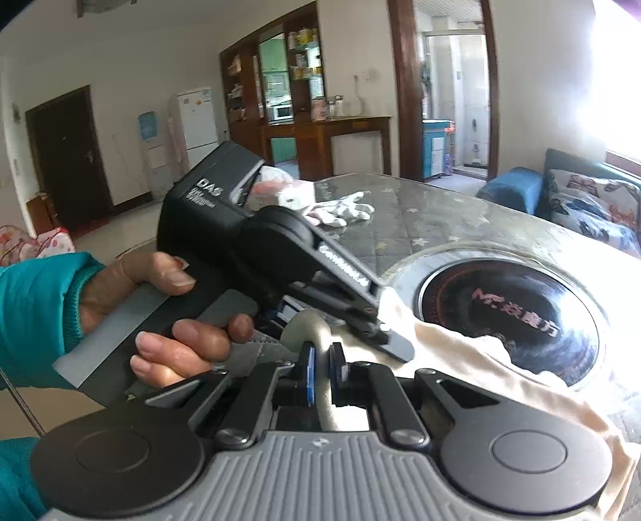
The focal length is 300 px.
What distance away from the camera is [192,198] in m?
0.142

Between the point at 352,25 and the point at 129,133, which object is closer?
the point at 352,25

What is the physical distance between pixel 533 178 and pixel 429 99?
7.627 ft

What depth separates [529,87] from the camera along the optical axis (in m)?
1.256

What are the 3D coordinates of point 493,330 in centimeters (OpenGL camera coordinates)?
(17.2, -5.0, -25.8)

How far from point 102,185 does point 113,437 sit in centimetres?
393.6

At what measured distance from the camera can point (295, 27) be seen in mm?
2091

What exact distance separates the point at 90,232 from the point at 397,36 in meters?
3.744

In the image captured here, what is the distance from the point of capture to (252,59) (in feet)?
9.090

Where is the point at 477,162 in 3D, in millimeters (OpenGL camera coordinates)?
(1953, 1466, -3138)

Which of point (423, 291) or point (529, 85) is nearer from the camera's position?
point (423, 291)

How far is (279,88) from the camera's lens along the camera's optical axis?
3331mm

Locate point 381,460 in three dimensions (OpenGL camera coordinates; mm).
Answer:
(12, -35, -49)

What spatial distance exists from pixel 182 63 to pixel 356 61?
235.5cm

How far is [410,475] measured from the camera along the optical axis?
1.72 inches

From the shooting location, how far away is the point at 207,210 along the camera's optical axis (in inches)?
5.65

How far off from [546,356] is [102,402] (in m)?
0.348

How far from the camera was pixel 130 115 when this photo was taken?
8.537ft

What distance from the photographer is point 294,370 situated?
3.85 inches

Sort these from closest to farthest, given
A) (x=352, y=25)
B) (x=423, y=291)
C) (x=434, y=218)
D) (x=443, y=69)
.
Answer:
(x=423, y=291) < (x=434, y=218) < (x=352, y=25) < (x=443, y=69)

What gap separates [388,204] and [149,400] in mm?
568

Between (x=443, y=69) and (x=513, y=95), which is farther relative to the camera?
(x=443, y=69)

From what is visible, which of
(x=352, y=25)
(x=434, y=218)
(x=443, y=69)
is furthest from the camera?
(x=443, y=69)
